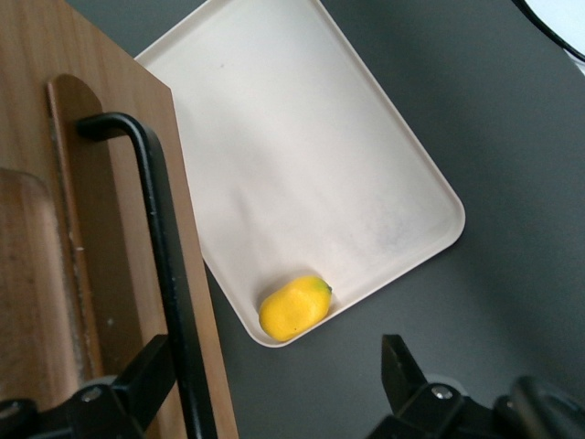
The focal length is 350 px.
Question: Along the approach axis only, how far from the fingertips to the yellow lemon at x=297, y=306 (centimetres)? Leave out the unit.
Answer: 19.3

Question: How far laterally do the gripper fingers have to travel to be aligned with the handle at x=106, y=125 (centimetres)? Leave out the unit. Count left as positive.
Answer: 7.0

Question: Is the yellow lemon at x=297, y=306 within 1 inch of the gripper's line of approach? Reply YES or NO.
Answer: NO

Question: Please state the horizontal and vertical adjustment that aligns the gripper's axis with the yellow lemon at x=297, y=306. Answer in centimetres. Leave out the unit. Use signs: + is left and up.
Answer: (-0.9, -5.9)

